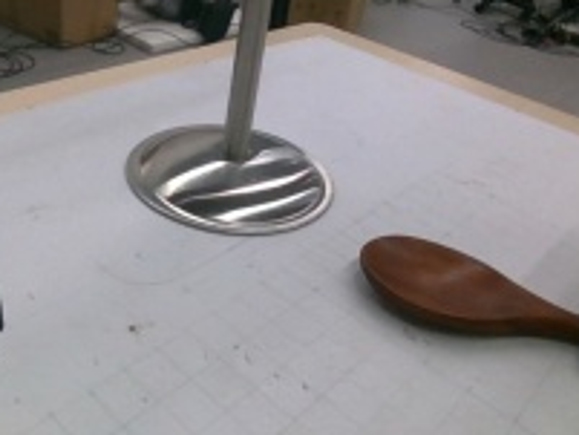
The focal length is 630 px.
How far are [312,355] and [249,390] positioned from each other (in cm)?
4.2

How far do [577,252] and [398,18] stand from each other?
123.95 inches

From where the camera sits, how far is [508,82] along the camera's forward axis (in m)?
2.783

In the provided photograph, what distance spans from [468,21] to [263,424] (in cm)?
363.1

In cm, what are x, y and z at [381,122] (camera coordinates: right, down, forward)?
(8.3, -8.8, 58.3)

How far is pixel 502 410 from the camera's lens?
31.6 cm

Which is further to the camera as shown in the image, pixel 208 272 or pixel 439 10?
pixel 439 10

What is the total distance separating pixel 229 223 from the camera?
15.68 inches

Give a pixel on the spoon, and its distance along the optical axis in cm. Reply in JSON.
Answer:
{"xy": [462, 292], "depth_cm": 36.3}

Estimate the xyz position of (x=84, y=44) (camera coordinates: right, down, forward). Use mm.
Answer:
(-776, -654, 2270)

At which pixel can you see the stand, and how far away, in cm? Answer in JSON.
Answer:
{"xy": [229, 180], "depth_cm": 43.5}

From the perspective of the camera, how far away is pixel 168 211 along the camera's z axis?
39.8 cm

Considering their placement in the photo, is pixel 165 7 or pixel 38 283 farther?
pixel 165 7

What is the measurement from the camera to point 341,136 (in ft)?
1.789

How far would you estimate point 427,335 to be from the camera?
35.1cm

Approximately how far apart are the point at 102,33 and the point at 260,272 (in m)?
2.206

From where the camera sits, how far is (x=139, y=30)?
2418 mm

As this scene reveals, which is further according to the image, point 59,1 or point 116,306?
point 59,1

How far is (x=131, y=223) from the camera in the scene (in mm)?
386
